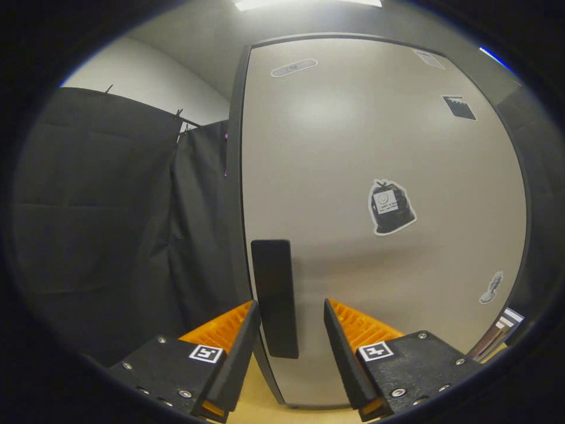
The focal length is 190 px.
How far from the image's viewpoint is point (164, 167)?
947mm

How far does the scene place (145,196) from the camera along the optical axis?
0.818 meters

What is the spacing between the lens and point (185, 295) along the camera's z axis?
0.879 meters

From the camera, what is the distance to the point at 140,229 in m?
0.772

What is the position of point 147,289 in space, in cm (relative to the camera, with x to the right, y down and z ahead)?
(-69.2, 43.3, 72.0)

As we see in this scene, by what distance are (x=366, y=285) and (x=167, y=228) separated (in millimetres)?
1064

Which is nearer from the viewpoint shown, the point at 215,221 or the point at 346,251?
the point at 346,251

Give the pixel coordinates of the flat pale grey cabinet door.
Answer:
[361, 176]

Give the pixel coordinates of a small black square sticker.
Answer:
(458, 108)

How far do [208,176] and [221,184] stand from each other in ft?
0.324

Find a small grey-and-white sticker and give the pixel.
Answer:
[491, 287]

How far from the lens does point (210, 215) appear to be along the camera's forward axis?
3.254 feet

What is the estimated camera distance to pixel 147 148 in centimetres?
81.9

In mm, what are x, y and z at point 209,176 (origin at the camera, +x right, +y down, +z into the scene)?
(-415, -232, 1022)

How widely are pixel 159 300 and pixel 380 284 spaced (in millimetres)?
1068

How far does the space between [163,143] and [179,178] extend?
287mm

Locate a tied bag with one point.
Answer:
(390, 207)

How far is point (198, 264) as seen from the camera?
3.026ft

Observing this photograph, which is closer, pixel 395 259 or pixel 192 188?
pixel 395 259

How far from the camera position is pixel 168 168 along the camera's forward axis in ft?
3.193

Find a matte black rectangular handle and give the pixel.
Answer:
[274,298]

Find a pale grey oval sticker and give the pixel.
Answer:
(293,68)

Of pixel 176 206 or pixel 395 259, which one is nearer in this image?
pixel 395 259
